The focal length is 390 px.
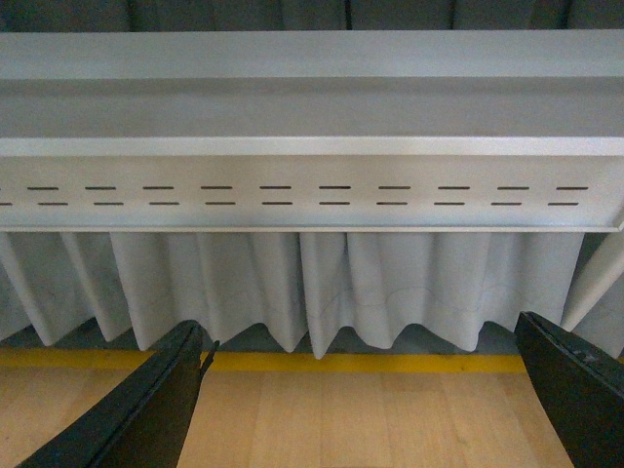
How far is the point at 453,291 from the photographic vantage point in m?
0.720

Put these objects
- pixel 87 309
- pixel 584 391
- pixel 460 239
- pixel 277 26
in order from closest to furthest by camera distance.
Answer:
pixel 584 391 < pixel 277 26 < pixel 460 239 < pixel 87 309

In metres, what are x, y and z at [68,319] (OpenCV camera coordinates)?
(-0.504, 0.167, 0.796)

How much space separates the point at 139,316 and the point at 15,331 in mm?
326

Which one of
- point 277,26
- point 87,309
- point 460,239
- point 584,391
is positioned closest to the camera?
point 584,391

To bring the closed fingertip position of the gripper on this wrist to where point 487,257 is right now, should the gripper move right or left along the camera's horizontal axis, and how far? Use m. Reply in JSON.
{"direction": "right", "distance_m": 0.301}

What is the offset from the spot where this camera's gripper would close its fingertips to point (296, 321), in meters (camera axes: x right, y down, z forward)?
(-0.039, 0.141, 0.669)

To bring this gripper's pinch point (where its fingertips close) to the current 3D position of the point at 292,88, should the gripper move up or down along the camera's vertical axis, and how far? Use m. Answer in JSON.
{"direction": "up", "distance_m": 0.223}

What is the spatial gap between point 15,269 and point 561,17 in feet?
3.182

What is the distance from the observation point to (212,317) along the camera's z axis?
75.6cm

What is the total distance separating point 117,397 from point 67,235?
2.383 feet

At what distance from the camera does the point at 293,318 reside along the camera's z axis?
75.5 centimetres

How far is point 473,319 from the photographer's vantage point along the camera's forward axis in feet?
2.244

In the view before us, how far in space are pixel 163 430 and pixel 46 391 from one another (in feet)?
3.007

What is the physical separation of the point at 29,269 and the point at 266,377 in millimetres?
494

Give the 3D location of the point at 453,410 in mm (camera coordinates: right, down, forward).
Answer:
(269, 329, 736)

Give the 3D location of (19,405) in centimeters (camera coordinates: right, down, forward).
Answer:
(-57.9, 32.9, 76.1)

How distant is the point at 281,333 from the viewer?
0.772 metres

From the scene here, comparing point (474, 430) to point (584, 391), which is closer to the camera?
point (584, 391)

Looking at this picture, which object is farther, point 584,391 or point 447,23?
point 447,23

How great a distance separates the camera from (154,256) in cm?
72.0

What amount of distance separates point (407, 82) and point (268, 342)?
60.2 cm

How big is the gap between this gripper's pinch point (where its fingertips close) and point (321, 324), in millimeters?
639

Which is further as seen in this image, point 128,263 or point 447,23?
point 128,263

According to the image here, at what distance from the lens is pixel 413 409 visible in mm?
738

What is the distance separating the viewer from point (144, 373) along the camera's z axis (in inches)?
3.07

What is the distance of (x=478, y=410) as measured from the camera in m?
0.736
